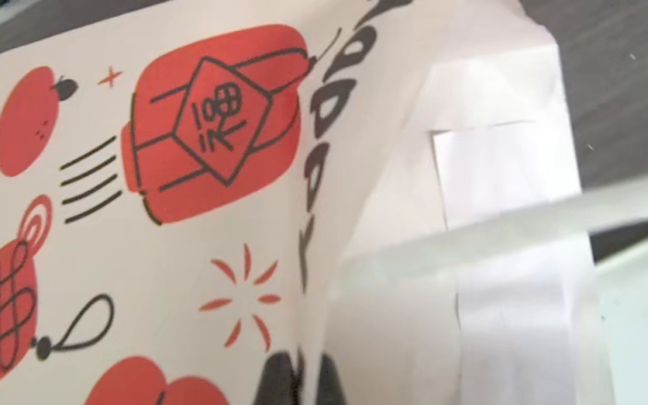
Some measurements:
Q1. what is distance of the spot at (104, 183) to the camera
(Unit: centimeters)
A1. 16.8 centimeters

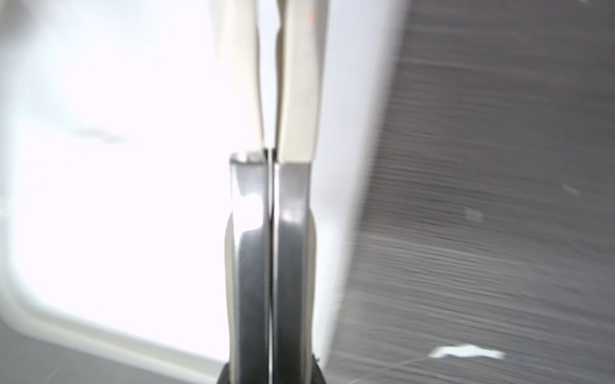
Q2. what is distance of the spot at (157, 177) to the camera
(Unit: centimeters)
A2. 17.1 centimeters

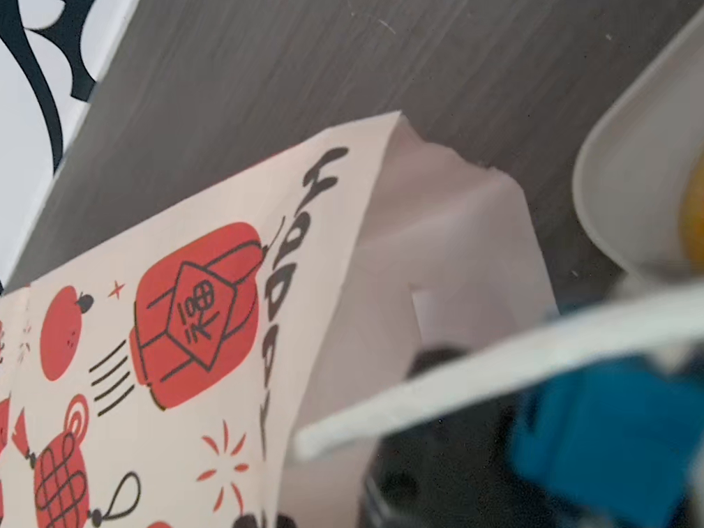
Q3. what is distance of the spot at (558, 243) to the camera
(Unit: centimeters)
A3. 23.0 centimeters

